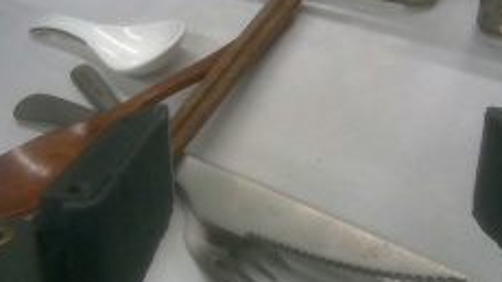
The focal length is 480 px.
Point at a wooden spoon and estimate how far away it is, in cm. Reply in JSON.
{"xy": [25, 162], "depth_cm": 19.0}
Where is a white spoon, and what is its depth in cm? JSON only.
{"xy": [114, 40], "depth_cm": 26.6}
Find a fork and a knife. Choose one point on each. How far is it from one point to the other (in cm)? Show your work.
Fork: pixel (228, 261), depth ≈ 17.2 cm
Knife: pixel (311, 235), depth ≈ 15.9 cm
Gap in the image plane ≈ 3.2 cm
Depth gap = 17.2 - 15.9 = 1.3 cm
Total distance = √(gap in the image plane² + depth gap²) = √(3.2² + 1.3²) = 3.5 cm
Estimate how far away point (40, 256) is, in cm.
6.2
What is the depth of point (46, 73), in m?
0.277
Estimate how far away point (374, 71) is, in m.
0.231
